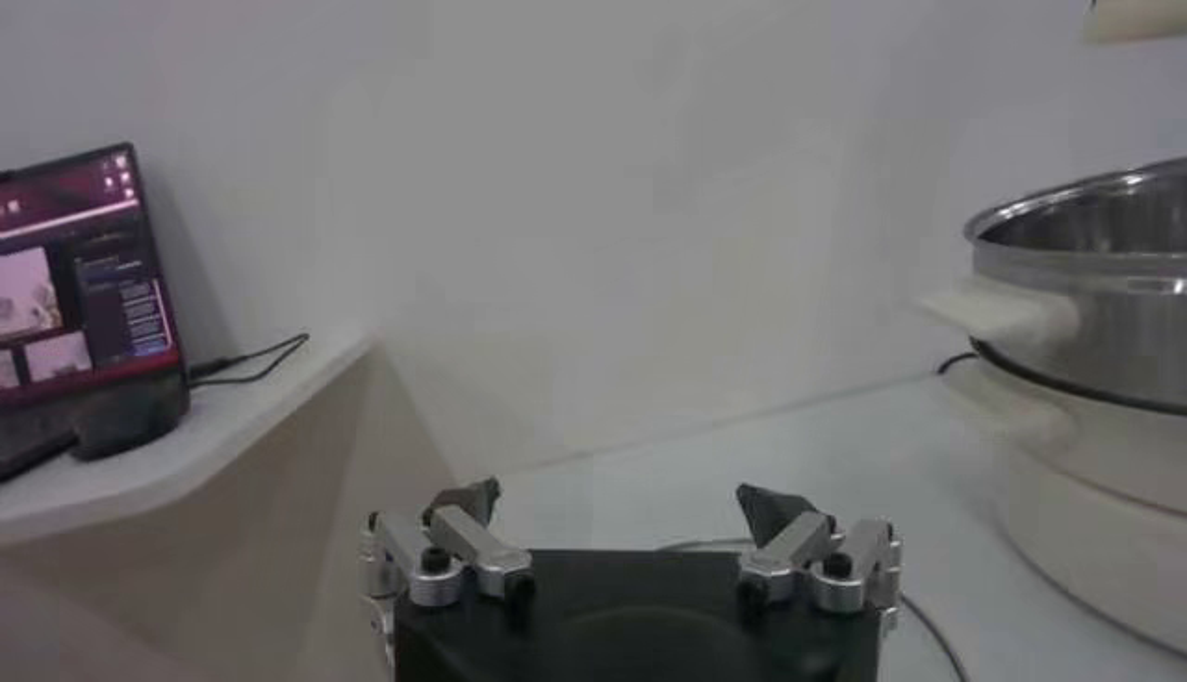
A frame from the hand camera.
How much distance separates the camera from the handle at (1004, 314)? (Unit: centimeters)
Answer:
31.8
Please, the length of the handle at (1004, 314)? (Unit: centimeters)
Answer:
8.2
